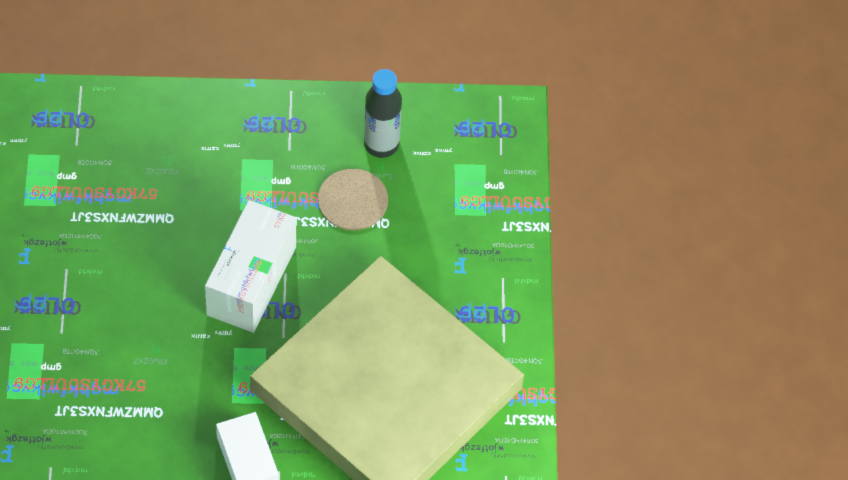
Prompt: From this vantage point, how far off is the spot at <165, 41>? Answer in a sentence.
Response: The camera sees the spot at <165, 41> at a depth of 4.51 m.

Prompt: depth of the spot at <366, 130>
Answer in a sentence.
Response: Looking through the camera, the spot at <366, 130> is about 3.38 m away.

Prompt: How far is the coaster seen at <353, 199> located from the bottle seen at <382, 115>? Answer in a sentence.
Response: The Euclidean distance from the coaster seen at <353, 199> to the bottle seen at <382, 115> measures 0.12 m.

